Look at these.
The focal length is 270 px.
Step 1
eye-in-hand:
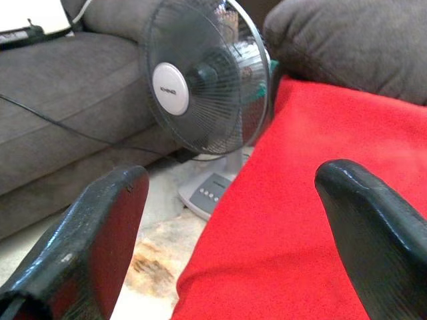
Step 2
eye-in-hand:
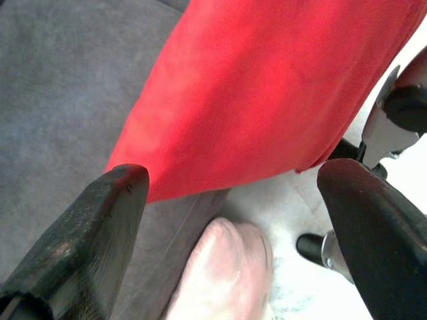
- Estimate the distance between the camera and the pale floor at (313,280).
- 0.627 metres.
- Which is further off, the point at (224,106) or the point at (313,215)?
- The point at (313,215).
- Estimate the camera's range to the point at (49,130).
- 0.377 metres.
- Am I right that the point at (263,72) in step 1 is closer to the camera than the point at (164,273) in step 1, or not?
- Yes.
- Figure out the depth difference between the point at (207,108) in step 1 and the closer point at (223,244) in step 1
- 0.170 metres.
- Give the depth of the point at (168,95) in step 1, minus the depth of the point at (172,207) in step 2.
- 0.155 metres.
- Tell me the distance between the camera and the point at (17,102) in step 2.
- 0.407 metres.
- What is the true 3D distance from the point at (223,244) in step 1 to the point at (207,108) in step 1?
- 0.268 metres.
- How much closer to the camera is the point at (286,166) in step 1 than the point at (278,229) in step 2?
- 0.351 metres.
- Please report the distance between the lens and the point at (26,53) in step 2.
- 0.430 metres.
